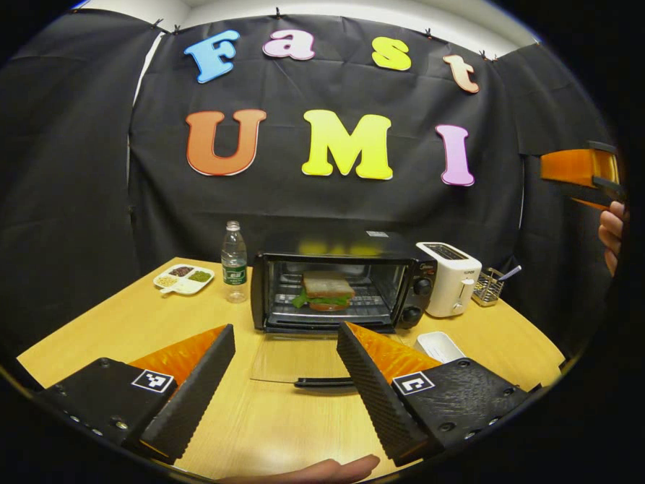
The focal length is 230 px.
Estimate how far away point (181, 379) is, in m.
0.071
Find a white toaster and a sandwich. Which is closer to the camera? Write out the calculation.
White toaster: pixel (459, 268), depth ≈ 39.1 cm
Sandwich: pixel (328, 293), depth ≈ 44.7 cm
Comparison: 39.1 < 44.7
Closer: white toaster
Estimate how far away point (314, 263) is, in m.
0.364
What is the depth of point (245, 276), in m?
0.534
